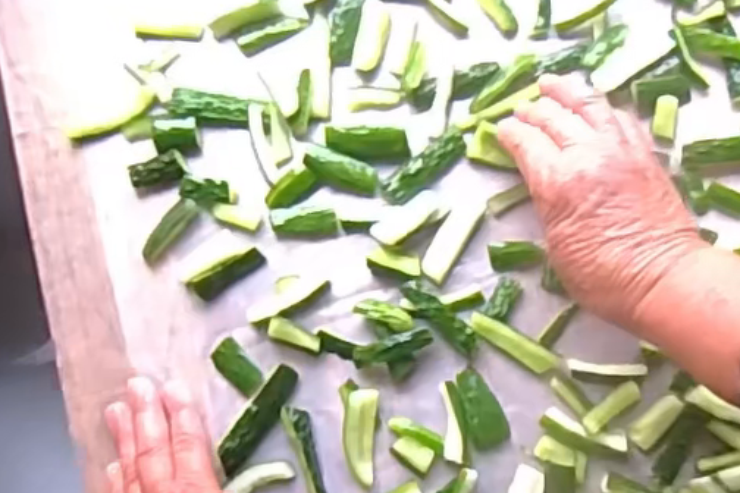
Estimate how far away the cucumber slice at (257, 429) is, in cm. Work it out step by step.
Endpoints: (294, 370), (221, 469)
Real size ≈ 7.0 cm
Size in the image = √((294 - 221)² + (469 - 370)²) = 123 px
Focal length ≈ 820 px
Distance = focal length · real size / size in the image = 820 · 7.0 / 123 = 46.7 cm
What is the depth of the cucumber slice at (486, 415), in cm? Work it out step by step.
Endpoints: (471, 368), (486, 452)
Real size ≈ 4.9 cm
Size in the image = √((486 - 471)² + (452 - 368)²) = 85 px
Distance = focal length · real size / size in the image = 820 · 4.9 / 85 = 47.3 cm
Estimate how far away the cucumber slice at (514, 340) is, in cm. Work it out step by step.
Endpoints: (469, 315), (556, 371)
Real size ≈ 5.9 cm
Size in the image = √((556 - 469)² + (371 - 315)²) = 103 px
Distance = focal length · real size / size in the image = 820 · 5.9 / 103 = 47.0 cm
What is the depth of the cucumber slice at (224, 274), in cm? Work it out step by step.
Endpoints: (190, 293), (257, 247)
Real size ≈ 4.7 cm
Size in the image = √((257 - 190)² + (293 - 247)²) = 81 px
Distance = focal length · real size / size in the image = 820 · 4.7 / 81 = 47.6 cm
